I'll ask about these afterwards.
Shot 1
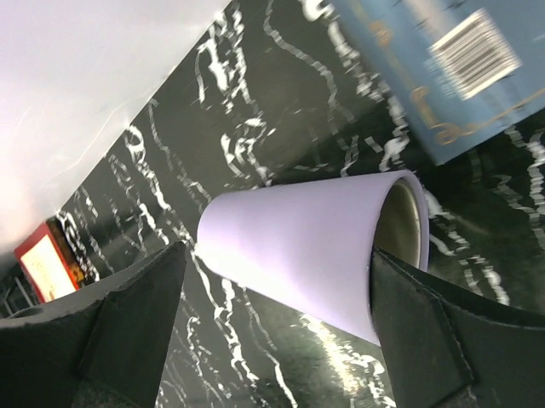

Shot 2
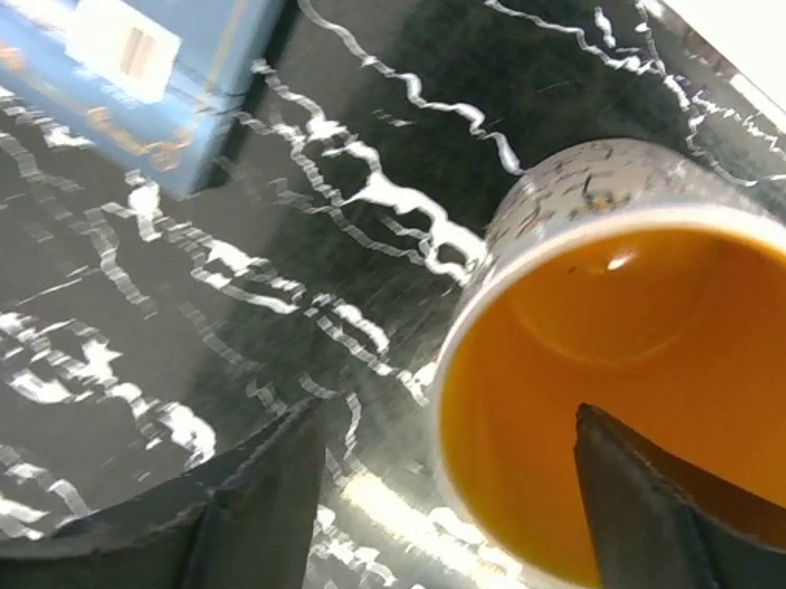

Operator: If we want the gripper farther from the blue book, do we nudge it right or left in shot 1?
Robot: left
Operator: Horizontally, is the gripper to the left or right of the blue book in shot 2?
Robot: right
